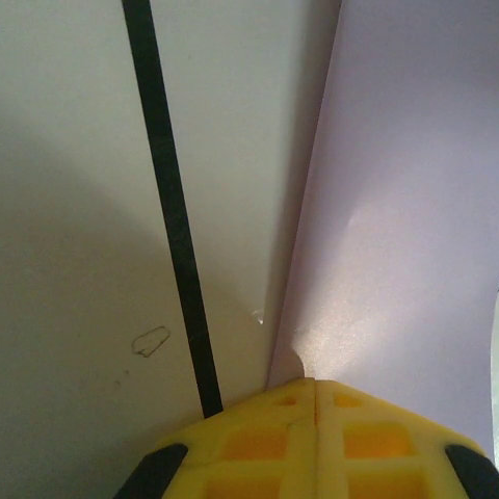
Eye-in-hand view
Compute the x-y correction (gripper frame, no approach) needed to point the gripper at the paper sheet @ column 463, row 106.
1.6 in right and 2.3 in up.

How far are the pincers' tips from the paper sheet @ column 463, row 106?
Approximately 3.4 in.

